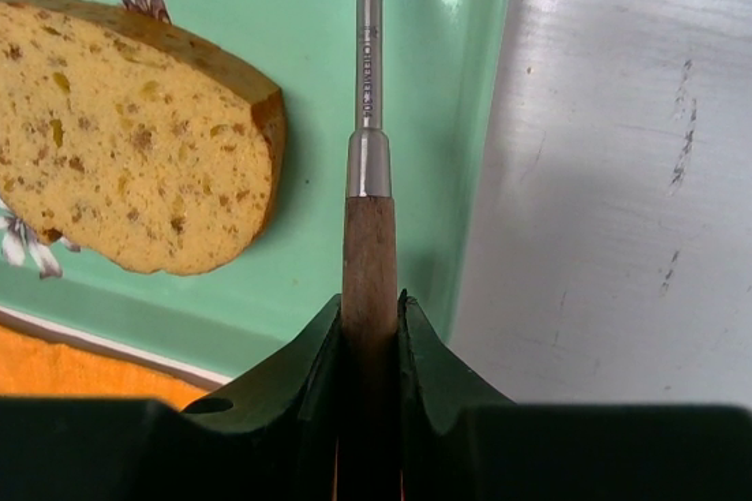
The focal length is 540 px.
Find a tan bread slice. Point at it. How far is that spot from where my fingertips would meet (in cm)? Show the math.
Where the fingertips would meet: pixel (374, 308), depth ≈ 14.9 cm
Tan bread slice: pixel (126, 133), depth ≈ 16.0 cm
Ahead = object depth - fingertip depth = 16.0 - 14.9 = 1.1 cm
Right of the fingertips ≈ -7.6 cm
Down from the fingertips ≈ -5.1 cm
Distance = √(ahead² + right² + down²) = √(1.1² + (-7.6)² + (-5.1)²) = 9.2 cm
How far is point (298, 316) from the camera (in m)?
0.201
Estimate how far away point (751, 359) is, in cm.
16.0
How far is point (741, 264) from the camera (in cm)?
14.9
